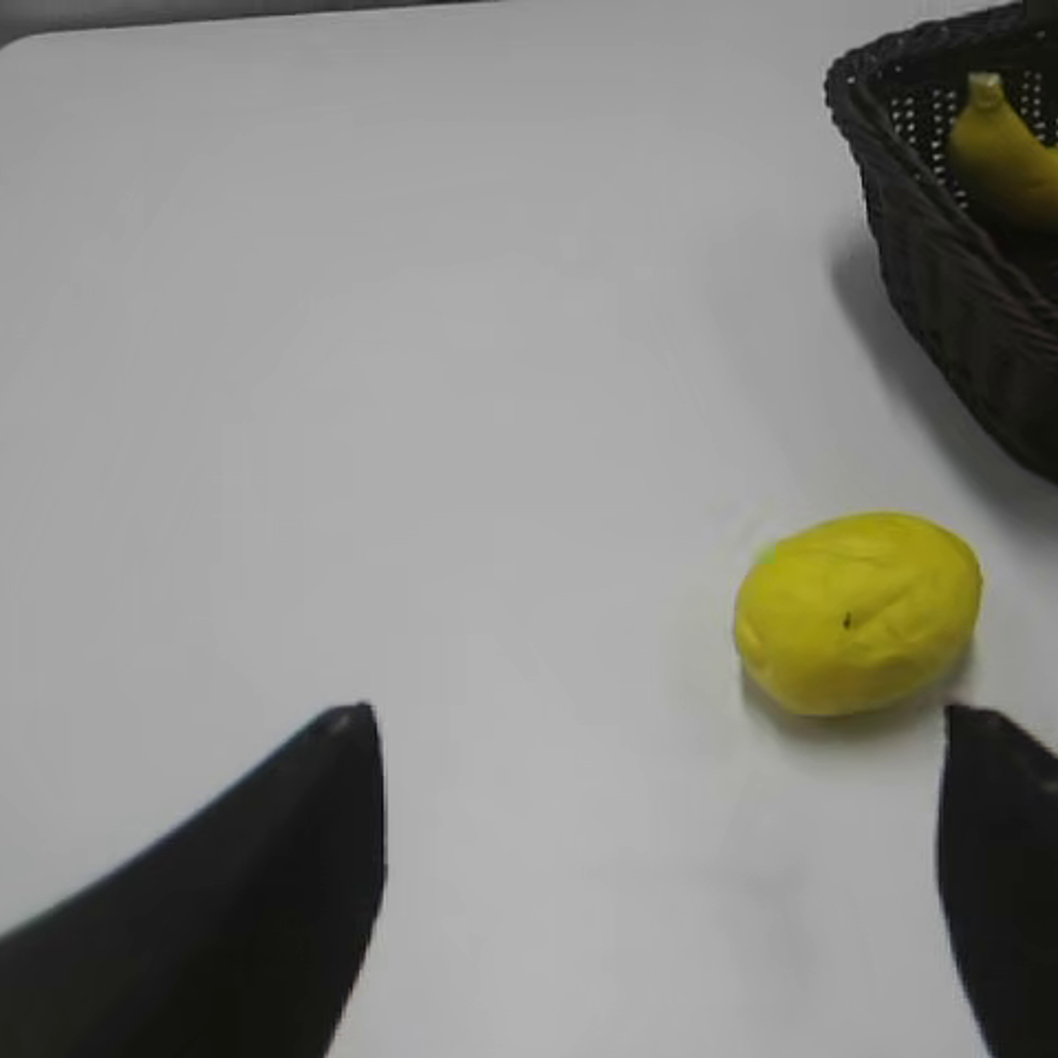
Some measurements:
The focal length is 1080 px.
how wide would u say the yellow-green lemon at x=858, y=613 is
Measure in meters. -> 0.080
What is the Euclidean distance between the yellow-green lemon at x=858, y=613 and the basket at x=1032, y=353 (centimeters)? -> 10.2
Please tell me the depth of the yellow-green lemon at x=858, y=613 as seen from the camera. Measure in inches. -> 13.1
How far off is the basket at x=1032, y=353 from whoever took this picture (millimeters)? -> 347
